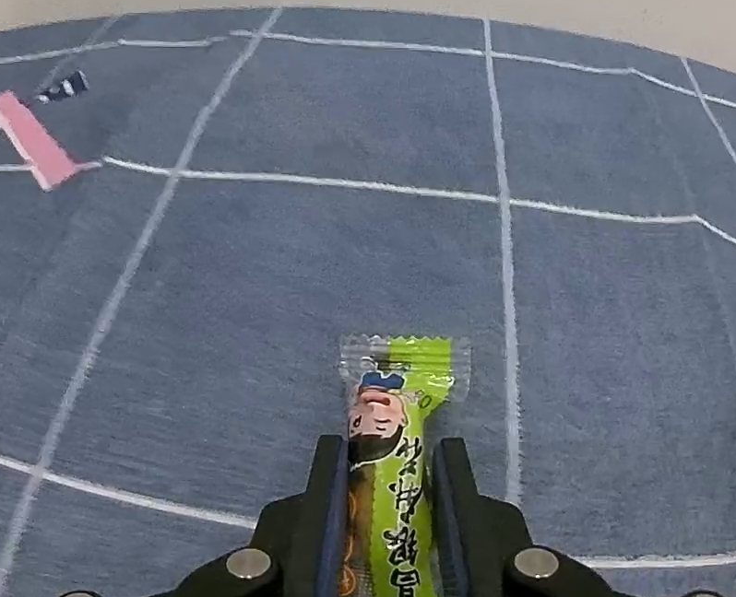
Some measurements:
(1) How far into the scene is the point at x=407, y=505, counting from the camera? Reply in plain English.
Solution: The point at x=407, y=505 sits about 105 mm away.
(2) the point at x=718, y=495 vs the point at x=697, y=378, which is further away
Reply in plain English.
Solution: The point at x=697, y=378 lies farther out.
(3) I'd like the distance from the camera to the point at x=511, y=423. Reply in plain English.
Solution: It's 143 mm away.
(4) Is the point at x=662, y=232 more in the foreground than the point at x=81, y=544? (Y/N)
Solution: N
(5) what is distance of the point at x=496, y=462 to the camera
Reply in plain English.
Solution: Around 136 mm.
